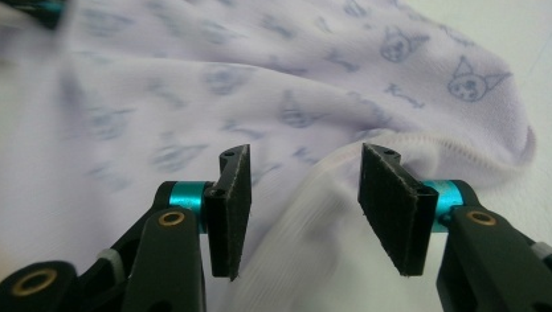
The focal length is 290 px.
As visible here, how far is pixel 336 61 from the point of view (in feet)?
0.682

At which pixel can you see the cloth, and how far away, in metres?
(195,98), 0.195 metres

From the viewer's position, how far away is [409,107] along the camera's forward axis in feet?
0.609

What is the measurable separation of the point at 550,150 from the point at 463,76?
0.213ft

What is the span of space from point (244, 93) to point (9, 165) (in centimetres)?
15.1

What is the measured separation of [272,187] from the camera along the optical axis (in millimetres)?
161

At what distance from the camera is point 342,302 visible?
0.402 feet

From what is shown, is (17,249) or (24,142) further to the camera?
(24,142)

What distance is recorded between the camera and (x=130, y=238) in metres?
0.067

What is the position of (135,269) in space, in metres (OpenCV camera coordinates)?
(-0.026, 0.021, 0.052)

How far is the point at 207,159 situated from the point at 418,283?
0.126m

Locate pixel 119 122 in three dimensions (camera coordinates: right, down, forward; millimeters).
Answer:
(-103, -22, 189)

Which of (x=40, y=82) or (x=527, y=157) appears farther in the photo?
(x=40, y=82)

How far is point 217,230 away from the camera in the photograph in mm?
73

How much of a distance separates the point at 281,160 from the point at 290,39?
10.2cm

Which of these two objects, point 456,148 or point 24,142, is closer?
point 456,148

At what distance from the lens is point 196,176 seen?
166mm

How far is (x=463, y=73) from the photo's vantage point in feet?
0.622
